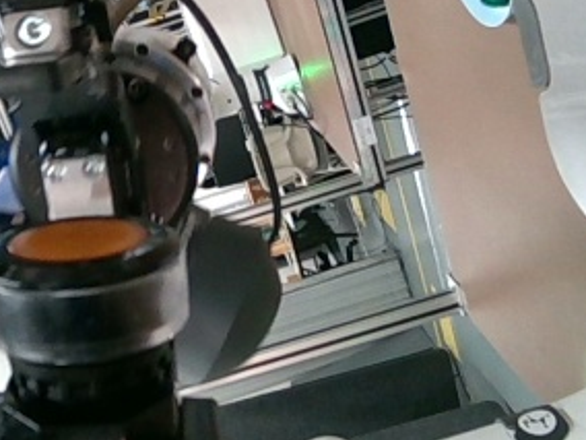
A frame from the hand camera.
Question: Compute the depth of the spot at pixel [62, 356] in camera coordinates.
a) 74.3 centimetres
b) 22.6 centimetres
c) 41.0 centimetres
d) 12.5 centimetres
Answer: d

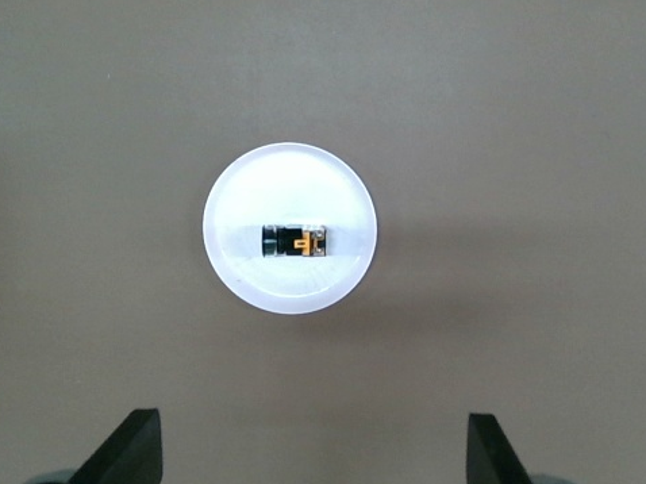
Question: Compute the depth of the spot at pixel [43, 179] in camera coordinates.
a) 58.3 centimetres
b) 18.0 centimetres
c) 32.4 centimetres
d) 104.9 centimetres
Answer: a

